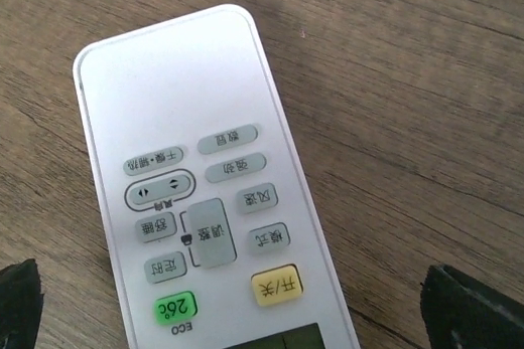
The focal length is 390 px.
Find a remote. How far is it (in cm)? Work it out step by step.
Position in the image: (231, 298)
Endpoints: (109, 252), (309, 192)
Apparent span = sqrt((309 - 109)**2 + (252 - 192)**2) = 209 px
Actual span ~ 5.4 cm
Depth = focal length * actual span / apparent span = 390 * 5.4 / 209 = 10.1 cm
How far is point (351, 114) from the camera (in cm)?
12.0
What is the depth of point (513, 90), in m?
0.118
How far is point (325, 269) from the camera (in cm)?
9.6
